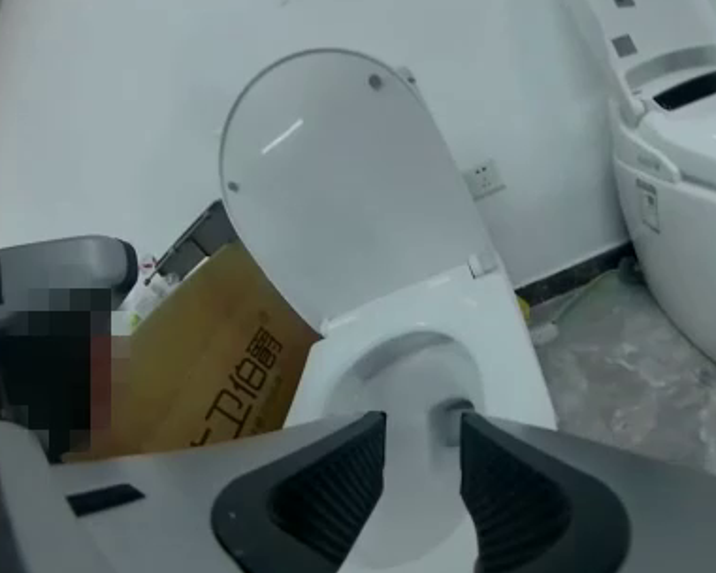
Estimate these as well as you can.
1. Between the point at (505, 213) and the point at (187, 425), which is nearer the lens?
point at (187, 425)
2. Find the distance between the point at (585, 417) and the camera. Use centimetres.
44.9
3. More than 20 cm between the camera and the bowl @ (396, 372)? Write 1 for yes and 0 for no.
1
